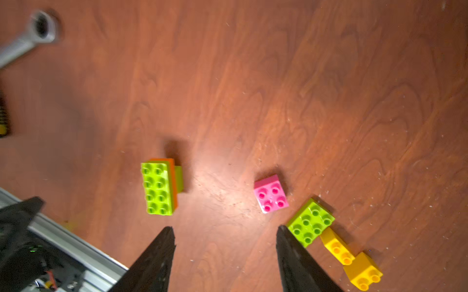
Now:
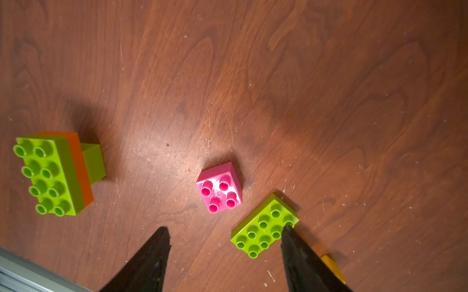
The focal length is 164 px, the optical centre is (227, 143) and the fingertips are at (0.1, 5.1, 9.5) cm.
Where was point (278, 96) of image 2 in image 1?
[309, 126]
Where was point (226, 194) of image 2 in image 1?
[277, 197]
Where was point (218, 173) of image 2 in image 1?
[270, 182]
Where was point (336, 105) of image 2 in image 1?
[353, 130]
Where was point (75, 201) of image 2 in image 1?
[172, 205]
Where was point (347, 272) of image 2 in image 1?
[385, 268]
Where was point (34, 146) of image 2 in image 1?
[153, 167]
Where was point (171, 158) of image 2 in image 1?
[231, 173]
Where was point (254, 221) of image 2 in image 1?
[298, 220]
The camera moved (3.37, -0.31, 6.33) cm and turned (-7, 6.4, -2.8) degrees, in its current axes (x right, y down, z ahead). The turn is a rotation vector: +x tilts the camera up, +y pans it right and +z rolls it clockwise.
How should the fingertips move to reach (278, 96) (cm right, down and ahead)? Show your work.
In image 1: (309, 126)
Lens distortion: small, but non-square pixels can throw off triangulation
Estimated depth ~ 13.1 cm
Right of the camera ~ 4.1 cm
Down from the camera ~ -3.5 cm
From the fingertips = (right, down, depth) - fingertips = (4.1, -3.5, 13.1) - (0.1, 5.1, 9.5) = (4.0, -8.6, 3.6) cm
Between the fingers? no
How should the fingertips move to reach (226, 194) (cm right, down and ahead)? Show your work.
In image 1: (277, 197)
Lens distortion: small
With the camera's turn undone = (277, 197) rotated by (7, -6.4, 2.8) degrees = (254, 176)
Disparity in x = 254 - 226 = 28 px
Pixels from centre = 254 - 227 = 27 px
Depth = (focal length * move right - pixels from centre * move ahead) / disparity = (164 * 3.37 - 27 * 6.33) / 28 = (552.68 - 170.91) / 28 = 381.77 / 28 = 13.6 cm
Right of the camera ~ -0.1 cm
Down from the camera ~ 3.9 cm
From the fingertips = (right, down, depth) - fingertips = (-0.1, 3.9, 13.6) - (0.1, 5.1, 9.5) = (-0.2, -1.2, 4.1) cm
Between the fingers? no
